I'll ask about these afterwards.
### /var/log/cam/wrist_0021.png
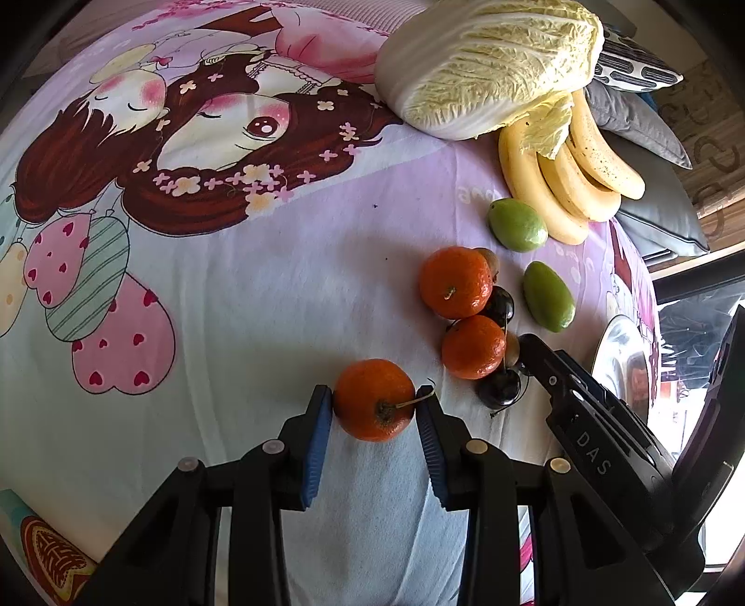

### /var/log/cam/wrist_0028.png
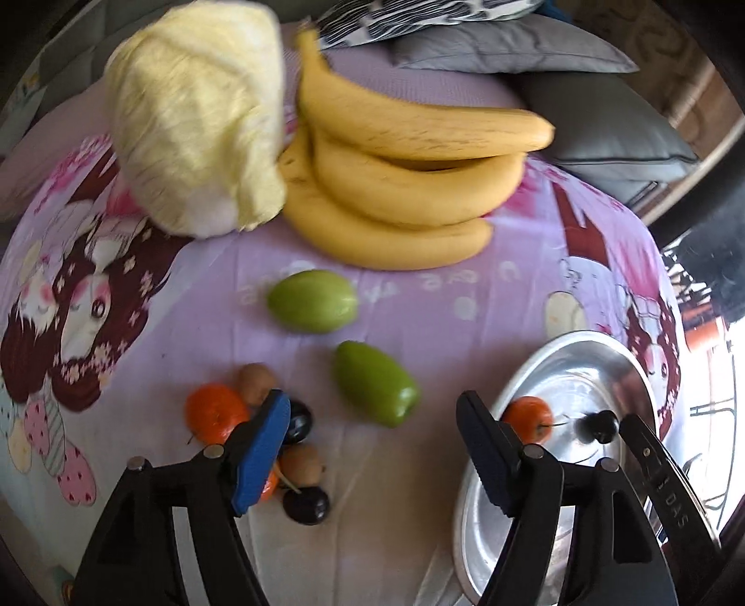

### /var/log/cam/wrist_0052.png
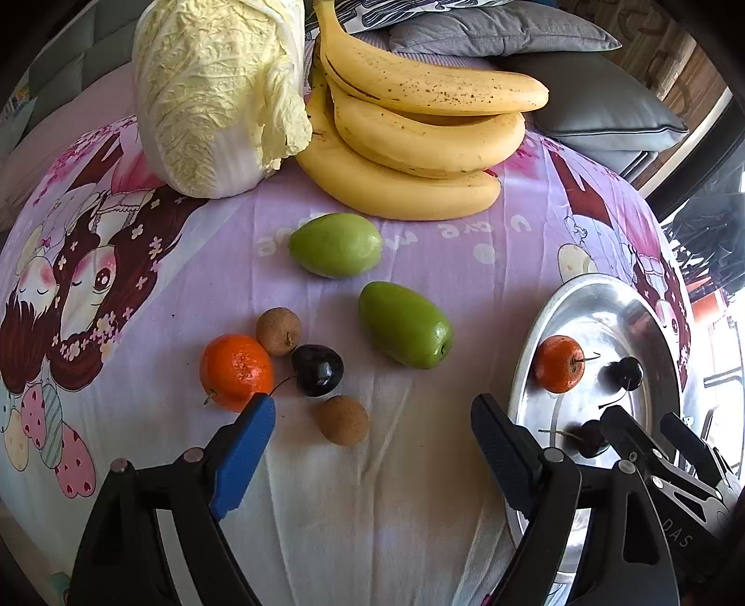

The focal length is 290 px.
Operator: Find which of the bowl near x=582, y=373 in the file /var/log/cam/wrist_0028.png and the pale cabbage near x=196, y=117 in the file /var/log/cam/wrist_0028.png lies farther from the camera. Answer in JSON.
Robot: {"answer": "bowl"}
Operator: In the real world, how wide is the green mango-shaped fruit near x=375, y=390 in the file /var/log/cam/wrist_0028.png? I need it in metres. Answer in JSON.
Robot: {"answer_m": 0.034}
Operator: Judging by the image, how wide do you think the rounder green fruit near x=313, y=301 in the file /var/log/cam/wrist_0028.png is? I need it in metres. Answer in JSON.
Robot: {"answer_m": 0.037}
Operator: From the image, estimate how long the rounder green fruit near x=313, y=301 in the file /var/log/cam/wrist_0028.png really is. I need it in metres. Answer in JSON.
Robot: {"answer_m": 0.054}
